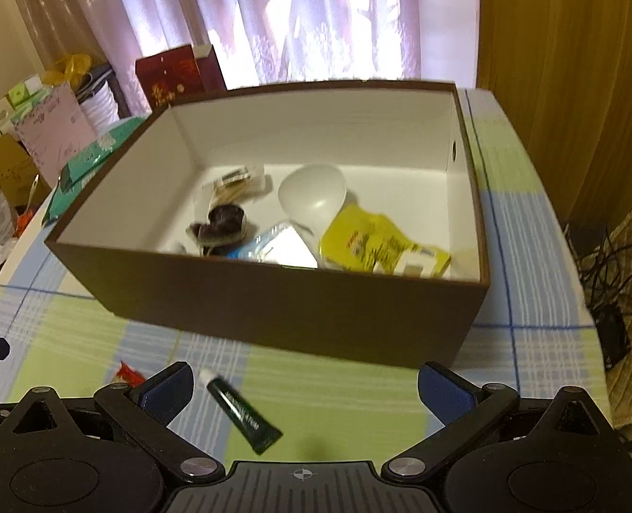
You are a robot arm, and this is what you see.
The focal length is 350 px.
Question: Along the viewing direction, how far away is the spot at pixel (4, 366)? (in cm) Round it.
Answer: The distance from the camera to the spot at pixel (4, 366) is 30 cm.

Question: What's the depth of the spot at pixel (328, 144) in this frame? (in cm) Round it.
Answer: In this image, the depth of the spot at pixel (328, 144) is roughly 40 cm.

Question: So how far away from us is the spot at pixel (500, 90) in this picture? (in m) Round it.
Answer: Seen from the camera, the spot at pixel (500, 90) lies at a depth of 0.53 m.

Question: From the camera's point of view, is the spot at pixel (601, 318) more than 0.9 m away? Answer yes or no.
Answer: no

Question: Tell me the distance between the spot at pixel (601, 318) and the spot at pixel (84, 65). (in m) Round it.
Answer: The distance of the spot at pixel (601, 318) from the spot at pixel (84, 65) is about 1.97 m.

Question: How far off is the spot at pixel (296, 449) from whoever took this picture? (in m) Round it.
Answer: The spot at pixel (296, 449) appears at a camera distance of 0.23 m.

